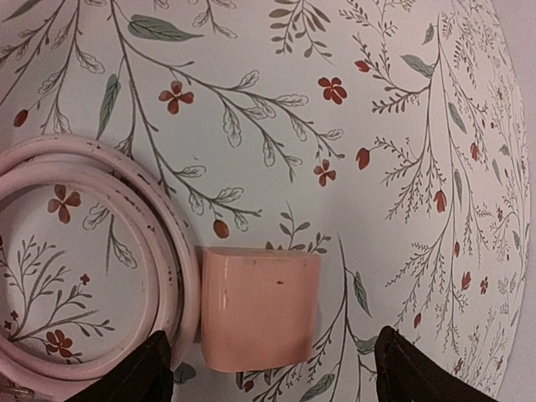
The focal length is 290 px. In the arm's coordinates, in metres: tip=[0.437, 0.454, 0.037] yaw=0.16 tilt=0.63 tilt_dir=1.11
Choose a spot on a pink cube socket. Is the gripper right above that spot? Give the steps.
Pink cube socket: at (260, 296)
Going straight down, the gripper lands at: (272, 346)
Error right in the picture ≈ -0.005 m
Error up in the picture ≈ 0.021 m
Picture right, in the arm's axes = (cos(yaw), sin(yaw)) = (cos(0.16), sin(0.16)) = (0.987, 0.159)
Picture up, in the arm's axes = (-sin(yaw), cos(yaw)) = (-0.159, 0.987)
Move = error right × picture right + error up × picture up = -0.005 × (0.987, 0.159) + 0.021 × (-0.159, 0.987) = (-0.008, 0.020) m
Target = tip + move = (0.437, 0.454) + (-0.008, 0.020) = (0.429, 0.474) m
Distance to move = √((-0.008)² + 0.020²) = 0.022 m
Lined up (within 0.02 m)? 0.022 ≥ 0.02, so no
